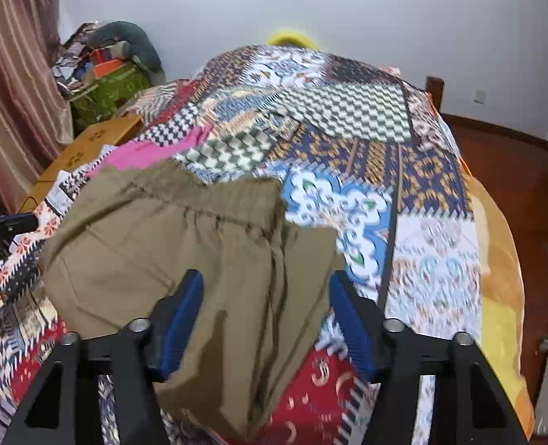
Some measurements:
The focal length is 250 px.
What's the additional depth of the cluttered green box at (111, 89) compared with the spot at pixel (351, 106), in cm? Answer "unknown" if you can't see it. Approx. 72.8cm.
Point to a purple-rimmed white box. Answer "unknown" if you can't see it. unknown
